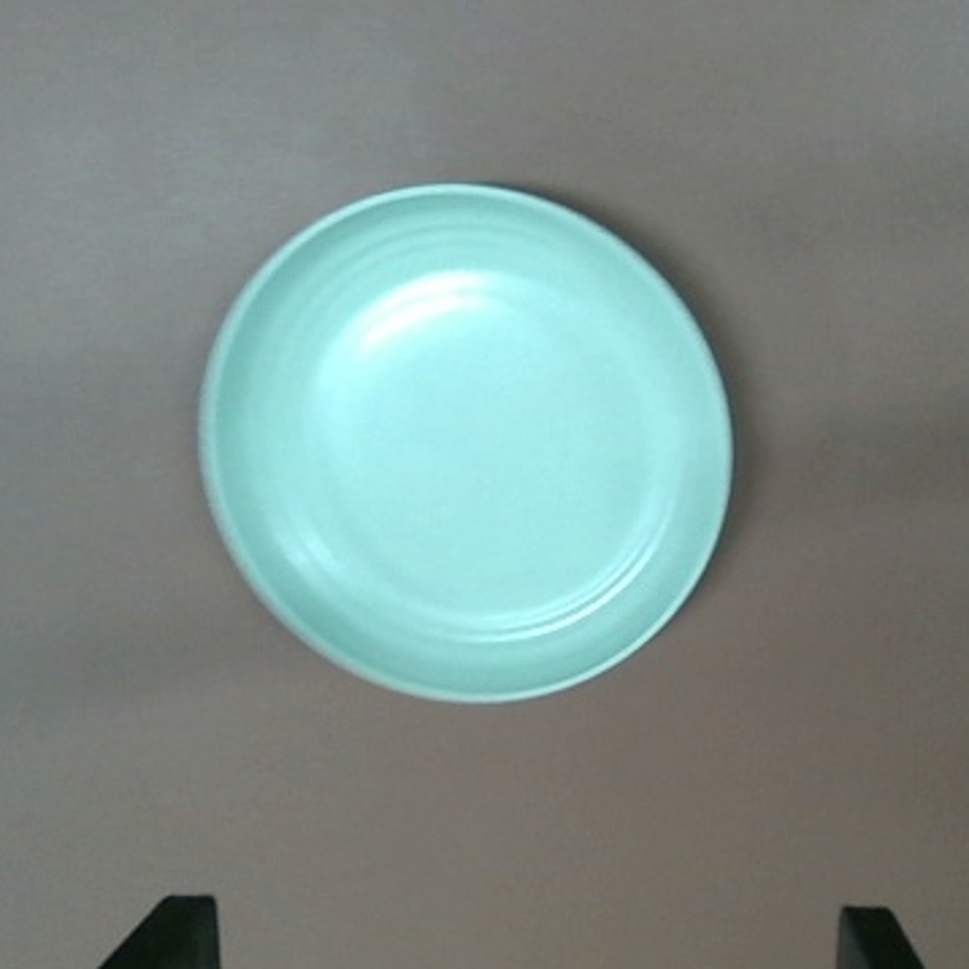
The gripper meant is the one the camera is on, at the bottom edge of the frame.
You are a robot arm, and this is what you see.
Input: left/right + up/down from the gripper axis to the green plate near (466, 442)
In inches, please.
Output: Left 1.6in; up 3.4in.
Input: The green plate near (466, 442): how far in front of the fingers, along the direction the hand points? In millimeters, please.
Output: Roughly 260mm.
